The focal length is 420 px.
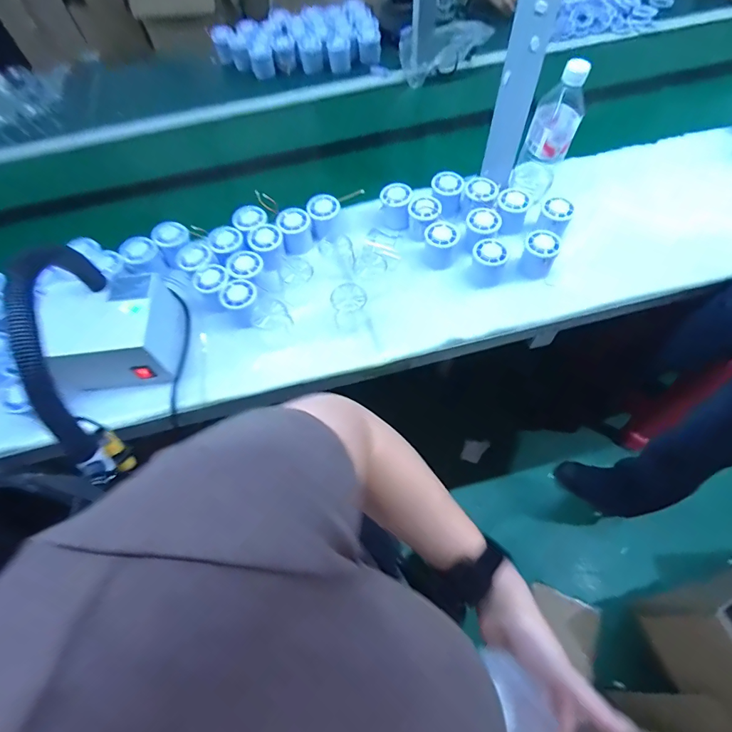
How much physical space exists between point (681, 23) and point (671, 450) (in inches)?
44.90

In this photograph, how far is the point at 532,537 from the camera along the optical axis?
124.8 cm

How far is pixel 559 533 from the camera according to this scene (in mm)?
1229

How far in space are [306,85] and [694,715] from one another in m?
1.68

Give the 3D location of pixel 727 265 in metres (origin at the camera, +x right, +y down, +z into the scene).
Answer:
(0.763, -0.211, 0.881)

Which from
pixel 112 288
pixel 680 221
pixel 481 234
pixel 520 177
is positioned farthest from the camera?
pixel 680 221

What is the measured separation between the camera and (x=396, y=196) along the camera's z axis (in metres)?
0.74

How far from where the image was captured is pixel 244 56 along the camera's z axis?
1075mm

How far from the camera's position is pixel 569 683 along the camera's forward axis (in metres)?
0.29

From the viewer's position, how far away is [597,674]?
1.08 m

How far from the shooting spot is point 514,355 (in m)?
1.25

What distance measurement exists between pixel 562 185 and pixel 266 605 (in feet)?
3.39

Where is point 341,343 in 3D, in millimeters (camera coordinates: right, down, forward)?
(-52, -48, 884)

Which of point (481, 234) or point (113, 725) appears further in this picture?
point (481, 234)

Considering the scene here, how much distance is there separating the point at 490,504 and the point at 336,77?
1.30m

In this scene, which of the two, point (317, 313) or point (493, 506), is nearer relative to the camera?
point (317, 313)

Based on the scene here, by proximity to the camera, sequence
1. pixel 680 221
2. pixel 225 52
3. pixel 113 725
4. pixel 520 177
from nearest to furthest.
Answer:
pixel 113 725
pixel 520 177
pixel 680 221
pixel 225 52

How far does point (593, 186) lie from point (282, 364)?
771 mm

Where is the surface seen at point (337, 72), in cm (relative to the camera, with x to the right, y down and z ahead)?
(-7.4, -76.8, 109.4)

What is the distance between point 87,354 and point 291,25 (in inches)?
41.22

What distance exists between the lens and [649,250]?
0.94 metres

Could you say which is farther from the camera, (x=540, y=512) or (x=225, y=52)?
(x=540, y=512)

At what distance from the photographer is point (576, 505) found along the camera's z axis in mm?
1234
